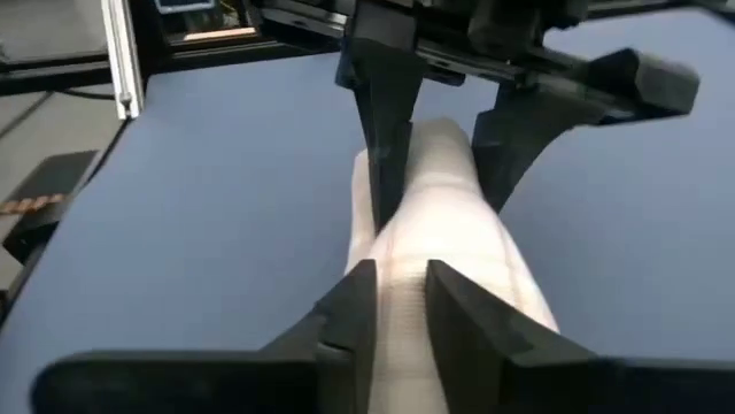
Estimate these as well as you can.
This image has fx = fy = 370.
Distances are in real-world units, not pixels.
The estimated distance from pixel 347,322 to pixel 39,56 is 59.3 cm.
Pixel 473,363 is at a depth of 7.3 cm.
Between pixel 348,112 and pixel 39,56, the nearer to the camera turns out to be pixel 348,112.
The camera is separated from pixel 258,104 by 35.4 cm.
The distance from the camera to pixel 347,322 comes out to 6.8 cm.
The camera is separated from pixel 121,347 by 16.9 cm.
Along the camera's viewing axis, pixel 78,174 is 28.2 cm out.
